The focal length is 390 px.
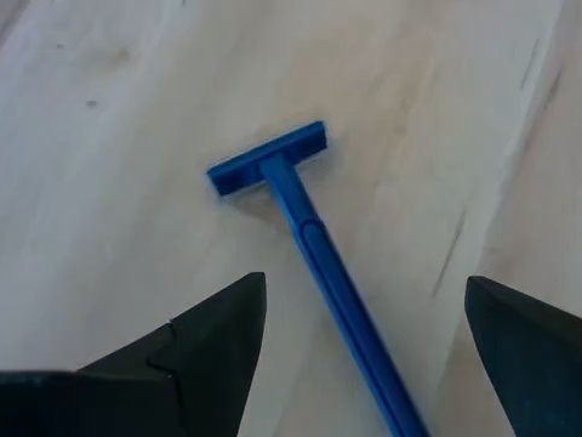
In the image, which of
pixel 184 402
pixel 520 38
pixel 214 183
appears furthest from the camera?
pixel 520 38

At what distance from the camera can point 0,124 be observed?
0.449 ft

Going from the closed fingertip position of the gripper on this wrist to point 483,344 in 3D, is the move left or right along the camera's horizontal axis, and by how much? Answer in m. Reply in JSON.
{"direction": "right", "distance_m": 0.026}

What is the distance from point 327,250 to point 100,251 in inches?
2.87

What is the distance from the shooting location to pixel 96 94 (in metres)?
0.14

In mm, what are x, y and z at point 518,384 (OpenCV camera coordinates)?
(48, 35, 77)

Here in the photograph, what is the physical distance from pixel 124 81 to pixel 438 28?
120mm

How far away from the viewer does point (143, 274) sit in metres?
0.13

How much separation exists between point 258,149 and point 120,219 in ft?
0.17

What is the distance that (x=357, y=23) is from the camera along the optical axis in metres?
0.15

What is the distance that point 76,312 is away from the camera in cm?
12.8

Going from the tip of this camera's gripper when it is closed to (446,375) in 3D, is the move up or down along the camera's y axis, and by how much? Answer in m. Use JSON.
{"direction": "down", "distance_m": 0.034}

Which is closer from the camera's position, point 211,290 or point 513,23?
point 211,290

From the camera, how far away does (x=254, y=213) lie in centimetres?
13.6

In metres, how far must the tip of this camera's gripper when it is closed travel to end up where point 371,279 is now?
0.03

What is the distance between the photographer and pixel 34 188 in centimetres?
13.4

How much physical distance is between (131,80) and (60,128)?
0.03 metres

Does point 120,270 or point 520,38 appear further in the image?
point 520,38

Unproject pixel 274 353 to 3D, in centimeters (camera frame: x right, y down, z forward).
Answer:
(-0.5, 4.4, 12.9)

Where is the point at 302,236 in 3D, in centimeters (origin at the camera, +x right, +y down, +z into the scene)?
(0.4, 0.6, 12.3)

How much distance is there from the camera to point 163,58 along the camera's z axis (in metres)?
0.14

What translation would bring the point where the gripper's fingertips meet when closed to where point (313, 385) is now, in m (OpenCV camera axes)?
(-0.014, 0.034, 0.020)

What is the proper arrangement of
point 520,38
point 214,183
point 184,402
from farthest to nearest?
point 520,38 > point 214,183 > point 184,402

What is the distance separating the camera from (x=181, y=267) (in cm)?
13.2

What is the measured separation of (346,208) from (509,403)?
7.8cm

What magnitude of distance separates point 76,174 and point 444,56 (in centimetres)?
14.0
